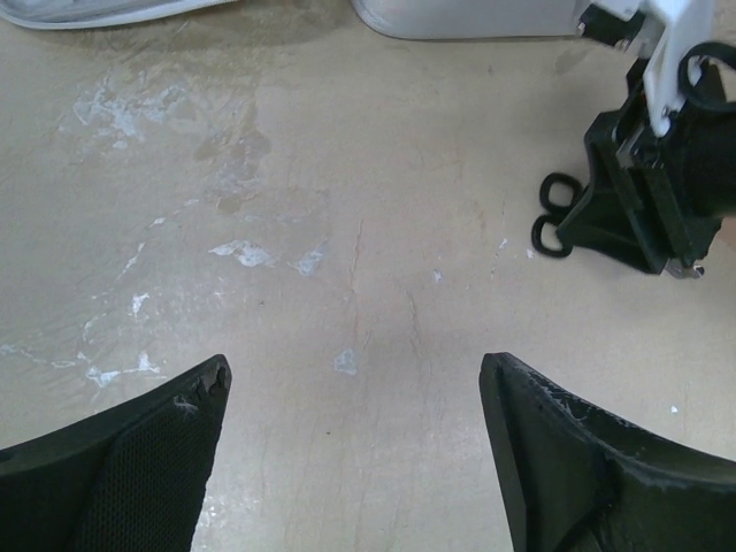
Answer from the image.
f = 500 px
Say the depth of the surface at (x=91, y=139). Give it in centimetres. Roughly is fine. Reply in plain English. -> The camera is separated from the surface at (x=91, y=139) by 31 centimetres.
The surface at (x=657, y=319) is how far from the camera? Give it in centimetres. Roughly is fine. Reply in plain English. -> Along the camera's viewing axis, the surface at (x=657, y=319) is 36 centimetres out.
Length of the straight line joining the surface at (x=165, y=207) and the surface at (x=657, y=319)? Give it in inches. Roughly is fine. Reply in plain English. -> distance from the surface at (x=165, y=207) to the surface at (x=657, y=319) is roughly 14 inches
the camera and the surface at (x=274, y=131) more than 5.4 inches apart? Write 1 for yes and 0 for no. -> 1
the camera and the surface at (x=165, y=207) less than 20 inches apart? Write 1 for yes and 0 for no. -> 1
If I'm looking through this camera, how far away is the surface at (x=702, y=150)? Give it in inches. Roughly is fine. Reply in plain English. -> The distance from the camera to the surface at (x=702, y=150) is 9 inches.
